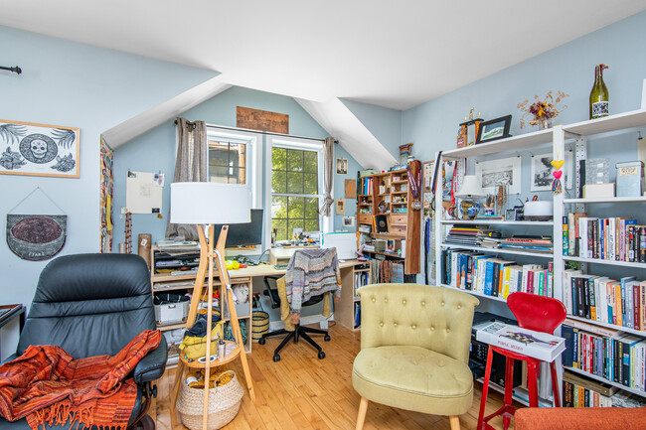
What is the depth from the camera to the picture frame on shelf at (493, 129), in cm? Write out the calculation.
Edge pixels: (475, 143), (511, 114)
Physical size across the view ≈ 38.6 cm
Apparent size = √((511 − 475)² + (143 − 114)²) = 46 px
Focal length ≈ 310 px
Depth = focal length × physical size / apparent size = 310 × 38.6 / 46 = 260.1 cm
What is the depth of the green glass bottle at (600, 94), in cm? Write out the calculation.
Edge pixels: (599, 64), (599, 118)
Physical size across the view ≈ 34.3 cm
Apparent size = 118 − 64 = 54 px
Depth = focal length × physical size / apparent size = 310 × 34.3 / 54 = 196.9 cm
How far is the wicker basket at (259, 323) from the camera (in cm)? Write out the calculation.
Edge pixels: (258, 310), (258, 341)
Physical size across the view ≈ 33.0 cm
Apparent size = 341 − 310 = 31 px
Depth = focal length × physical size / apparent size = 310 × 33.0 / 31 = 330.0 cm
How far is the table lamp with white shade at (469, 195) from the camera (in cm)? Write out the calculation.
Edge pixels: (464, 176), (475, 216)
Physical size across the view ≈ 36.4 cm
Apparent size = √((475 − 464)² + (216 − 176)²) = 41 px
Depth = focal length × physical size / apparent size = 310 × 36.4 / 41 = 275.2 cm
